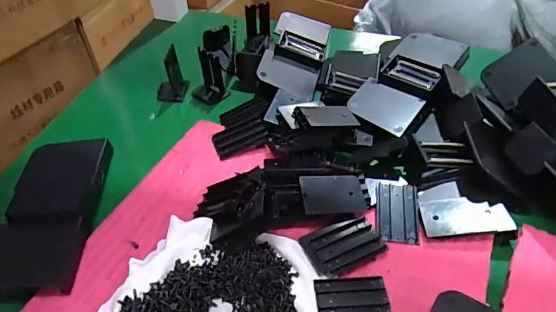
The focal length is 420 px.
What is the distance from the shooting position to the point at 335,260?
326 millimetres

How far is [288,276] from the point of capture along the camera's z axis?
324 mm

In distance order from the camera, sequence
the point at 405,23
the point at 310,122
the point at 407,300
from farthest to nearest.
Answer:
the point at 405,23 → the point at 310,122 → the point at 407,300

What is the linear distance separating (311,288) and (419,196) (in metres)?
0.129

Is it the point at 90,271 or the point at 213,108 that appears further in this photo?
the point at 213,108

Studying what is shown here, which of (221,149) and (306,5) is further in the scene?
(306,5)

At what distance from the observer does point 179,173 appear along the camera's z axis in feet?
1.342

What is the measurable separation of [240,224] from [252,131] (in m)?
0.124

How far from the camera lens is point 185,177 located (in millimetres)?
405

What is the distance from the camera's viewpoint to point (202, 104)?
0.496 metres

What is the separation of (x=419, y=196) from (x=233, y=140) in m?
0.188

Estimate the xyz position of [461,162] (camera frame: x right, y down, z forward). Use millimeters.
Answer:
(165, 6, 377)

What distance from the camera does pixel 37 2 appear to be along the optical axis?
117.3cm

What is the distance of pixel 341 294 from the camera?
0.316m

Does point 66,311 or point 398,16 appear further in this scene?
point 398,16

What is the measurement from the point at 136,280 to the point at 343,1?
1307mm

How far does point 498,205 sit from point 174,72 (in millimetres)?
362

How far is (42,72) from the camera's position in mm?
1368

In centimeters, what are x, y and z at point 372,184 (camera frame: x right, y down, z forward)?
(8.6, 2.6, 38.0)

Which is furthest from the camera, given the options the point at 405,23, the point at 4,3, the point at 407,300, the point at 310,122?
the point at 4,3

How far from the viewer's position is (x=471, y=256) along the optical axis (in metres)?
0.341

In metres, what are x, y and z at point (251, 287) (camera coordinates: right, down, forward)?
(-0.020, 0.100, 0.319)

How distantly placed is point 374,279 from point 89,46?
1.669 meters
